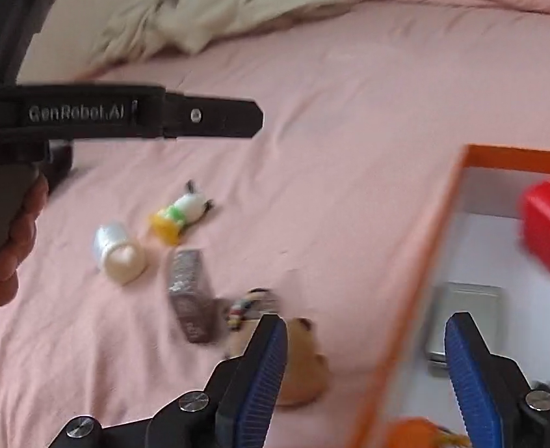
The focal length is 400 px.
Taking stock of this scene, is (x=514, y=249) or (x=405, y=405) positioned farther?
(x=514, y=249)

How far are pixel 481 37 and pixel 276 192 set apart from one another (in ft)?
1.800

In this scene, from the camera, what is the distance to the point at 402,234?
29.9 cm

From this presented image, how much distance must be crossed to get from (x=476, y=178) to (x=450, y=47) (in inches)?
17.92

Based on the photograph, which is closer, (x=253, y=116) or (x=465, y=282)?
(x=253, y=116)

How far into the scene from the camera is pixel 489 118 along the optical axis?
393 millimetres

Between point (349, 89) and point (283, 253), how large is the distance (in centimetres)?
31.8

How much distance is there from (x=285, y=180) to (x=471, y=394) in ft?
1.094

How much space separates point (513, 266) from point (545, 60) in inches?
17.94

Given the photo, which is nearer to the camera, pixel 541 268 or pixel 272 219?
pixel 541 268

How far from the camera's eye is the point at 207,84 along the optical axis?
2.351 ft

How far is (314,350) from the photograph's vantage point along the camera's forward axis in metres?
0.201

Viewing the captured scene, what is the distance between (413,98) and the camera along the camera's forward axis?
1.551 ft

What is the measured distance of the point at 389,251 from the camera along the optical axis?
29.0cm

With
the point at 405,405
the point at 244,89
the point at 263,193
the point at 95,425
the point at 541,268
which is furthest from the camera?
the point at 244,89

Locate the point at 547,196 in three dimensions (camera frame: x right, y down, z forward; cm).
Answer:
(17.4, -1.8, 21.4)

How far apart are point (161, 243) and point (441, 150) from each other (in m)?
0.289

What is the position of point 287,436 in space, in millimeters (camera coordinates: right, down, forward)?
(2, 118, 203)

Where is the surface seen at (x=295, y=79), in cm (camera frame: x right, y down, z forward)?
(2.7, -23.3, 61.9)

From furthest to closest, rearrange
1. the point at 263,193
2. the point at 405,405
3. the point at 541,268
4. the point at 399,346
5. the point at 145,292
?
1. the point at 263,193
2. the point at 145,292
3. the point at 541,268
4. the point at 405,405
5. the point at 399,346

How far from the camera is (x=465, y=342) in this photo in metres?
0.090

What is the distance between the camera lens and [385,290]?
0.264m

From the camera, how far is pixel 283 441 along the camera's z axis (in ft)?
0.660
